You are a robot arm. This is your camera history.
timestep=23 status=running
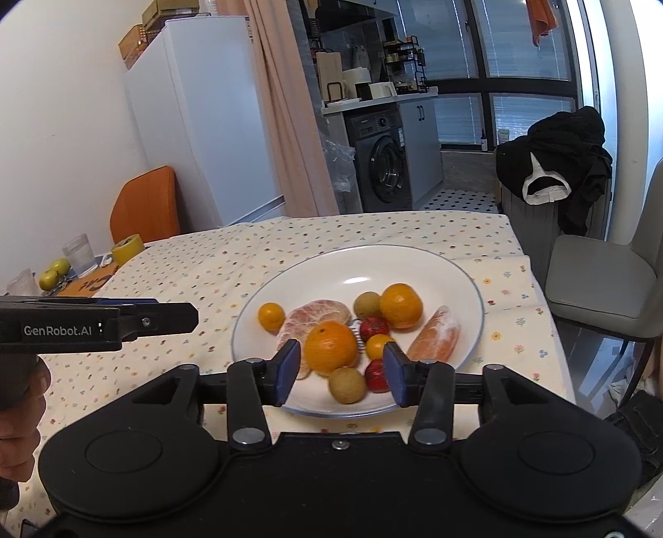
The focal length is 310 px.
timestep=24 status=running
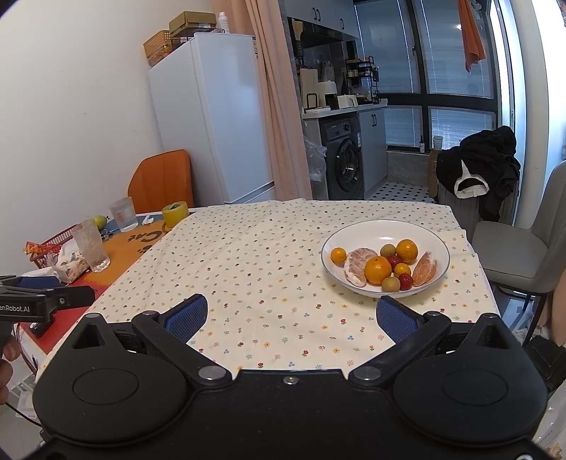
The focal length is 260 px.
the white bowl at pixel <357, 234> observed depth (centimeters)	47
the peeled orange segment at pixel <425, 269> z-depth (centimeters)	35
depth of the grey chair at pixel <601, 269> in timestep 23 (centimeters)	68
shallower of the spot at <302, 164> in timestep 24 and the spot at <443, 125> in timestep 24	spot at <302, 164> in timestep 24
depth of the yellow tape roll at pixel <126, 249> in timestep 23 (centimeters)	56
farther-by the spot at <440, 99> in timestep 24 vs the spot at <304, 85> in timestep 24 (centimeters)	49
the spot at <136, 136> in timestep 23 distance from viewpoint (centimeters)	114
